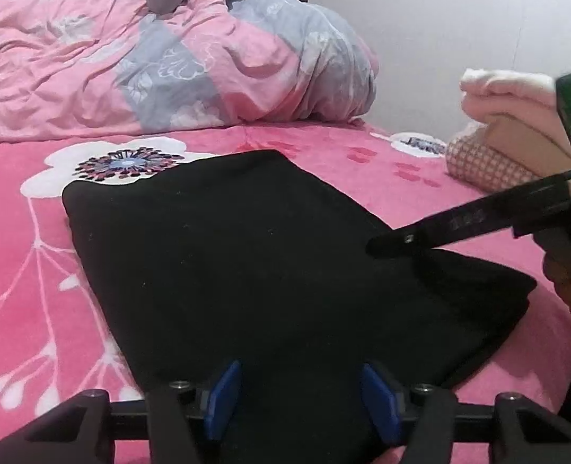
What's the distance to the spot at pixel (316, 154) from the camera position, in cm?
58cm
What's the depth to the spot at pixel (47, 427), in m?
0.07m
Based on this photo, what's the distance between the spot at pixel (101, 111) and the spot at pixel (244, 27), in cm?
35cm
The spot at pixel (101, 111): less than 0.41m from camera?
nope
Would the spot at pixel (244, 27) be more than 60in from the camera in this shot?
nope
